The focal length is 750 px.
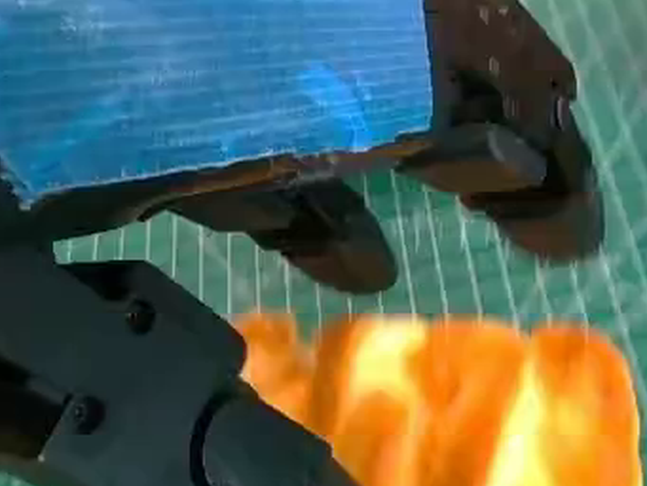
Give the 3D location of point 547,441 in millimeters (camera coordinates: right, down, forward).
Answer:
(48, 42, 154)

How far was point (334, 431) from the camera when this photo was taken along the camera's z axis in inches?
6.38

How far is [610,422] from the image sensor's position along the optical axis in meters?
0.155

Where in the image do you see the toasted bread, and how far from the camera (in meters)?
(463,452), 0.152 meters

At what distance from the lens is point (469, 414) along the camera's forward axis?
15.6 centimetres

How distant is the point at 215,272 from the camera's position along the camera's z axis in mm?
250

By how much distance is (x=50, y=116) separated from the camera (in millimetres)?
58

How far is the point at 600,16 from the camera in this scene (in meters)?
0.255

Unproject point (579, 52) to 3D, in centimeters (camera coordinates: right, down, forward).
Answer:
(8.9, -6.6, 25.0)

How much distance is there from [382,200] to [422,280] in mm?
33

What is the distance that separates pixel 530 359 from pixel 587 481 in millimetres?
29

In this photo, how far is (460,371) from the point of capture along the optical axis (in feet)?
0.538

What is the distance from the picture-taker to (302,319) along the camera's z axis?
23.1 centimetres

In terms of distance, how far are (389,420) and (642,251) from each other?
10.0cm
